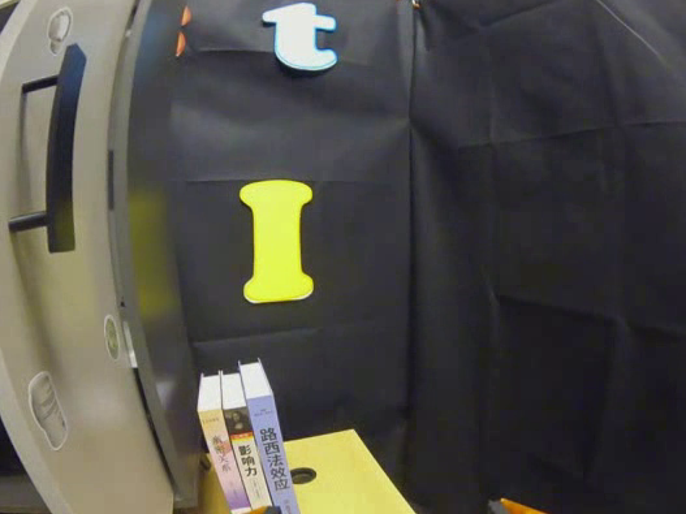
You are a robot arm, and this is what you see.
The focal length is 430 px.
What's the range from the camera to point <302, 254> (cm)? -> 94.3 cm.
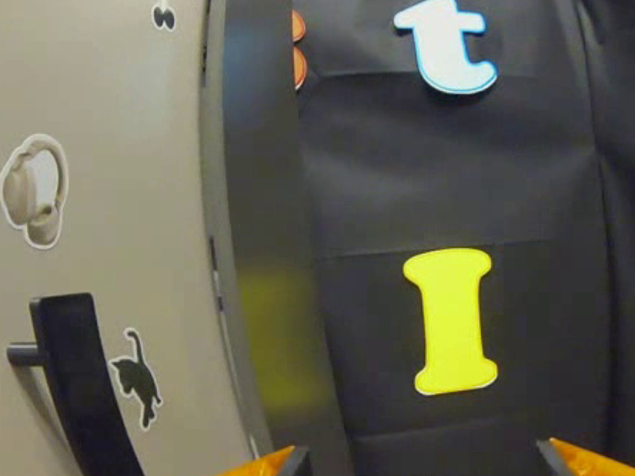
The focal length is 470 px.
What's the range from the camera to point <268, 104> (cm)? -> 51.4 cm.
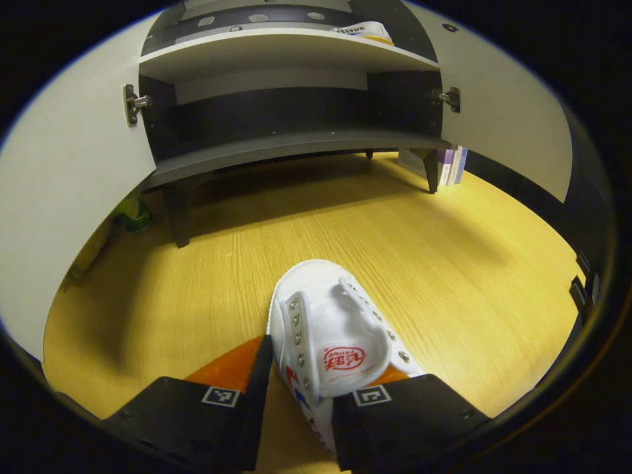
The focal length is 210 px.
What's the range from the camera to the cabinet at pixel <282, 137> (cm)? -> 24.4 cm.
